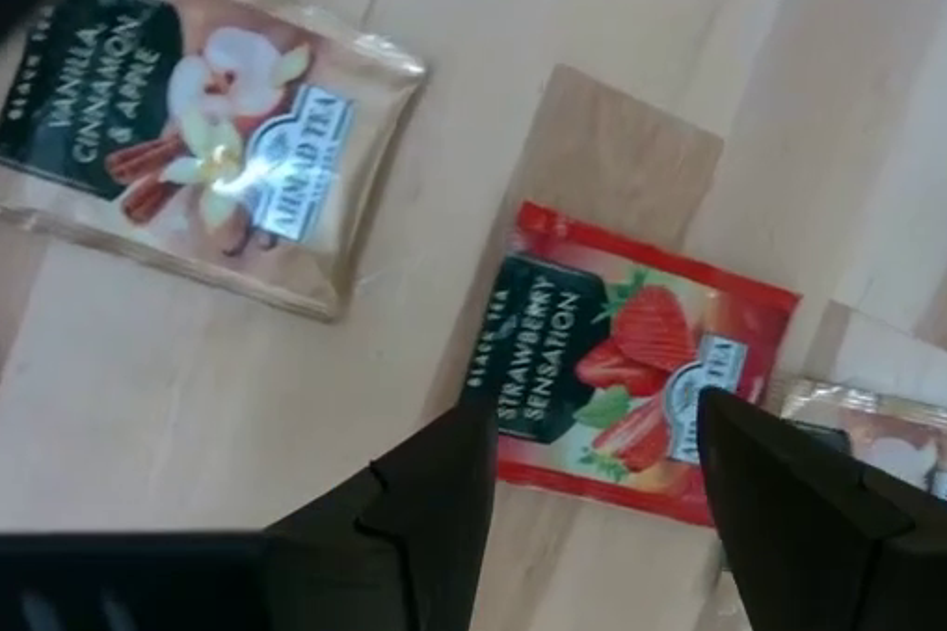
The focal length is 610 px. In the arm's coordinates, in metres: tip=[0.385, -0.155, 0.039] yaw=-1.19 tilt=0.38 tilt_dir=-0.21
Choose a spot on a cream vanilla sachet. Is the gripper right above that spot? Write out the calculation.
Cream vanilla sachet: at (200, 144)
Spot straight below the gripper: (556, 388)
Offset right in the image ~ -0.077 m
Offset up in the image ~ 0.055 m
Image right, in the arm's axes = (cos(yaw), sin(yaw)) = (cos(-1.19), sin(-1.19)) = (0.372, -0.928)
Image up, in the arm's axes = (-sin(yaw), cos(yaw)) = (0.928, 0.372)
Move = offset right * image right + offset up * image up = -0.077 * (0.372, -0.928) + 0.055 * (0.928, 0.372) = (0.022, 0.092) m
Goal = tip + move = (0.385, -0.155) + (0.022, 0.092) = (0.407, -0.063) m
Length of the move = sqrt(0.022**2 + 0.092**2) = 0.095 m
Lined up (within 0.02 m)? 0.095 >= 0.02, so no
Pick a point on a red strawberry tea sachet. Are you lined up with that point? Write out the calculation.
Red strawberry tea sachet: at (637, 393)
Spot straight below the gripper: (556, 388)
Offset right in the image ~ 0.021 m
Offset up in the image ~ -0.002 m
Image right, in the arm's axes = (cos(yaw), sin(yaw)) = (cos(-1.19), sin(-1.19)) = (0.372, -0.928)
Image up, in the arm's axes = (-sin(yaw), cos(yaw)) = (0.928, 0.372)
Move = offset right * image right + offset up * image up = 0.021 * (0.372, -0.928) + (-0.002) * (0.928, 0.372) = (0.006, -0.020) m
Goal = tip + move = (0.385, -0.155) + (0.006, -0.020) = (0.391, -0.175) m
Length of the move = sqrt(0.006**2 + (-0.020)**2) = 0.021 m
Lined up (within 0.02 m)? 0.021 >= 0.02, so no
